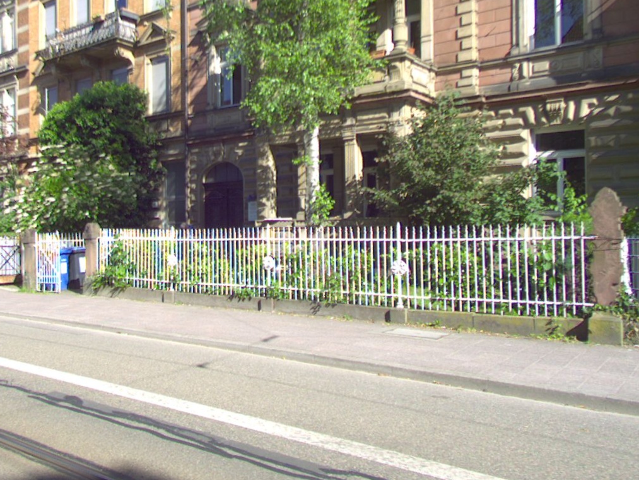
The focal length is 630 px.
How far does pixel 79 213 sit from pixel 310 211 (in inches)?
279

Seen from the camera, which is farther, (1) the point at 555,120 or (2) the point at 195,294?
(1) the point at 555,120

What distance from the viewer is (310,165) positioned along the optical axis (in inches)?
619

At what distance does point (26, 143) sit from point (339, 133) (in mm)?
15043

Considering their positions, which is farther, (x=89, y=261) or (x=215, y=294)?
(x=89, y=261)

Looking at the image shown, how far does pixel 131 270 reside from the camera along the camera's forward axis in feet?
43.3

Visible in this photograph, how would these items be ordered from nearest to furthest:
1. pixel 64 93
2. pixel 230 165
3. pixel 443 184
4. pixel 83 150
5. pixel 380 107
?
1. pixel 443 184
2. pixel 380 107
3. pixel 83 150
4. pixel 230 165
5. pixel 64 93

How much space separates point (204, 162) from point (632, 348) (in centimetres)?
1427

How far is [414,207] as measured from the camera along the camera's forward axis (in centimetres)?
1349

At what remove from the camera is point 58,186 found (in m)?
17.4

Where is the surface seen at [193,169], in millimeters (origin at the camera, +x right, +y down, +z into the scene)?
(-4082, -2207, 20010)

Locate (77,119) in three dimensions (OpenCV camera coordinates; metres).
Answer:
(-7.82, -3.79, 19.40)

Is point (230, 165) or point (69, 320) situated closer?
point (69, 320)

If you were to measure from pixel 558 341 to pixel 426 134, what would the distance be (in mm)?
5982

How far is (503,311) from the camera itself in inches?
397

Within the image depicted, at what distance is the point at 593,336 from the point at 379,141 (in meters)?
7.71

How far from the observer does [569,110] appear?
46.9ft

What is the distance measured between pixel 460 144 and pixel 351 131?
2.73 metres

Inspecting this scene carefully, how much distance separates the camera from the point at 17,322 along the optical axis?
1004 centimetres

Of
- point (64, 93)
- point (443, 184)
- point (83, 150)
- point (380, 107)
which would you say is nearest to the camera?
point (443, 184)

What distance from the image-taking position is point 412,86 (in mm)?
14011

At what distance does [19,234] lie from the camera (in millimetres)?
16684

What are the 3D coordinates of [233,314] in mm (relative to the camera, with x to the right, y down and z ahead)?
(-1485, 1237, 10727)
